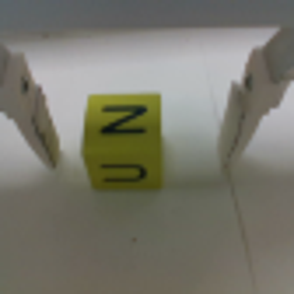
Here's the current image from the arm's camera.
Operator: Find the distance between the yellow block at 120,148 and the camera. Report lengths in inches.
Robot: 6.2 inches
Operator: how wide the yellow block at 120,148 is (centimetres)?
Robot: 3.2 centimetres
